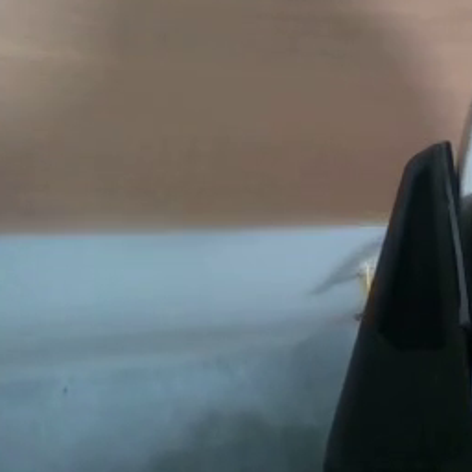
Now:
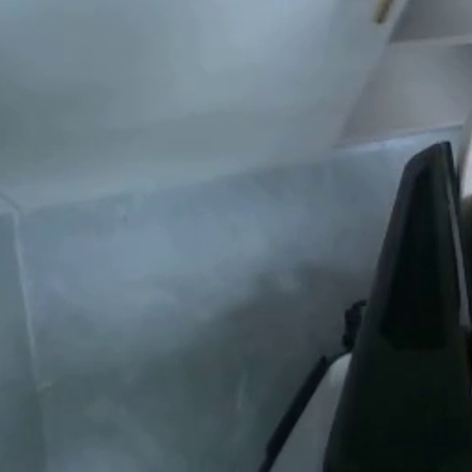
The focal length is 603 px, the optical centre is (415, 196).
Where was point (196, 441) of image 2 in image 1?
out of view
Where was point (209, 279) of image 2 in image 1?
[139, 463]
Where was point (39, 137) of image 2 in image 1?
out of view
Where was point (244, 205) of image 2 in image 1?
[189, 383]
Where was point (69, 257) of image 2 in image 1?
out of view
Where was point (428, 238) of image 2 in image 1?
on the gripper
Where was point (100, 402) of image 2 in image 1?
out of view
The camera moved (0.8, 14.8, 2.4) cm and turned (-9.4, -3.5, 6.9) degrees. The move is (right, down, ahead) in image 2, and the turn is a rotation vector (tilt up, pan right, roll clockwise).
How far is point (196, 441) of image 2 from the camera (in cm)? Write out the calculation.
In image 1: out of view, so can't triangulate
Estimated depth ≈ 82.5 cm
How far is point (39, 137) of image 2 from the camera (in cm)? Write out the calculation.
In image 1: out of view, so can't triangulate
Estimated depth ≈ 54.1 cm
